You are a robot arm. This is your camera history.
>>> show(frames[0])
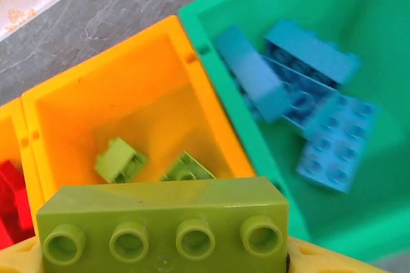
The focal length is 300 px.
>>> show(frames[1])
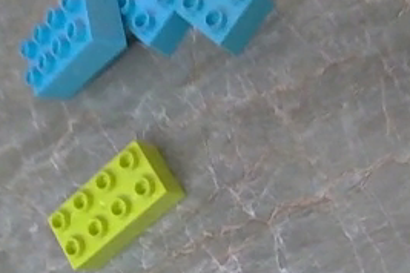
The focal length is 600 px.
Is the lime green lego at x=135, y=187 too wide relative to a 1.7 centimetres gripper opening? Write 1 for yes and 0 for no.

1

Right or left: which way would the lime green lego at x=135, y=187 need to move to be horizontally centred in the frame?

right

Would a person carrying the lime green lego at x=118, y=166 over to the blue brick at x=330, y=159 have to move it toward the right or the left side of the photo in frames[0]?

right

